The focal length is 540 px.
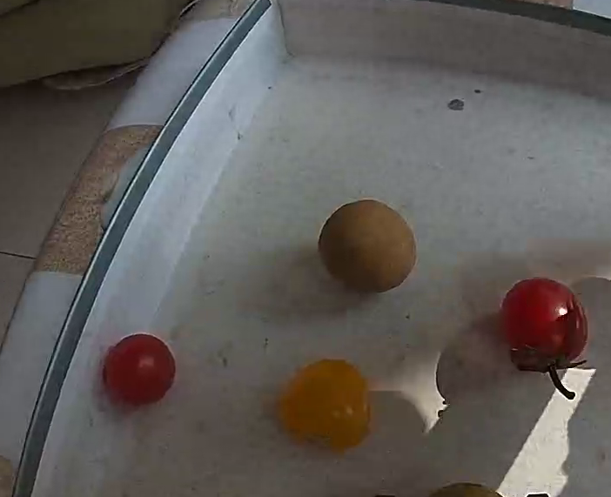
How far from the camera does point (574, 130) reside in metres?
0.165

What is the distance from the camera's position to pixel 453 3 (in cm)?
16.8

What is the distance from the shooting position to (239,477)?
0.133 m

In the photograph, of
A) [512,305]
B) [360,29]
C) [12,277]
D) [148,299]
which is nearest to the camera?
[512,305]

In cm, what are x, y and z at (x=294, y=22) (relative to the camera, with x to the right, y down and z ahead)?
(-0.9, -8.8, 19.8)

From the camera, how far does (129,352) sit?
0.143 m

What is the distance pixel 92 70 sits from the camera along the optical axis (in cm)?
122.7

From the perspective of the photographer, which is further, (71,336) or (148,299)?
(148,299)

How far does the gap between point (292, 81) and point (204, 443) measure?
13.6 cm

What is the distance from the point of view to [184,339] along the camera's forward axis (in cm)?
15.9

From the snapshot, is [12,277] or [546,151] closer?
[546,151]

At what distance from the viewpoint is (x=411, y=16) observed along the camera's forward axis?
0.179 m

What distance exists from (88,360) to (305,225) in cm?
7.6

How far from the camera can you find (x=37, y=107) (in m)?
1.306

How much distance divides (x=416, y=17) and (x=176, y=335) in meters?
0.132

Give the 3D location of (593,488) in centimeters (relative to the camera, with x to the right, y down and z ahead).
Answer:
(6.9, 5.8, 10.8)

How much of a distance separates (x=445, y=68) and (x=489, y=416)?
130mm

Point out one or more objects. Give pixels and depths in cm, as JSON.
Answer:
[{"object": "white tray", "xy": [545, 40], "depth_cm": 16.4}]
